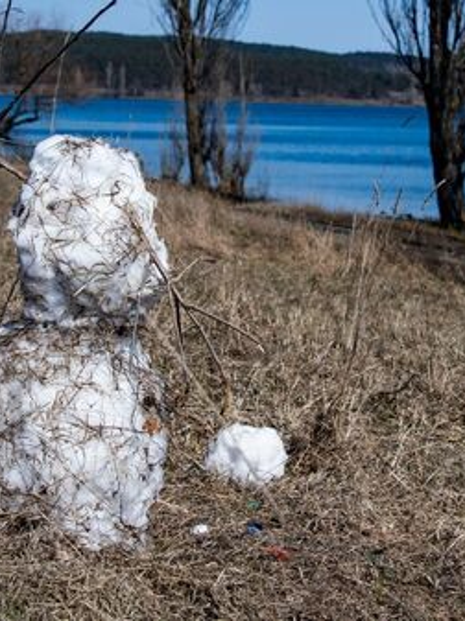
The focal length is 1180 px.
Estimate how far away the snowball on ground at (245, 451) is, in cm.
400.8
